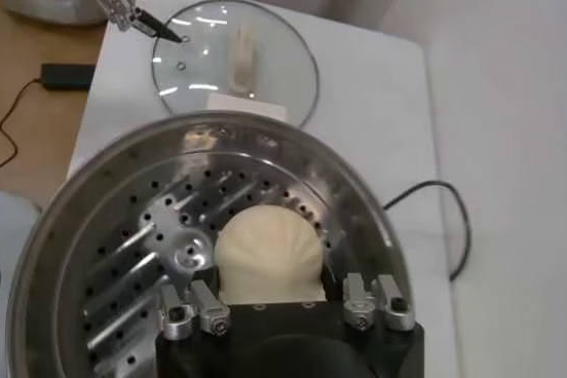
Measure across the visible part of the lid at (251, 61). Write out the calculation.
Actual span ≈ 27.0 cm
Opposite edges: (154, 52), (316, 67)
Apparent span = √((316 - 154)² + (67 - 52)²) = 163 px
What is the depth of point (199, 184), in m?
0.35
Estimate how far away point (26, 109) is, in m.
1.24
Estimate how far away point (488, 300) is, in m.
0.46
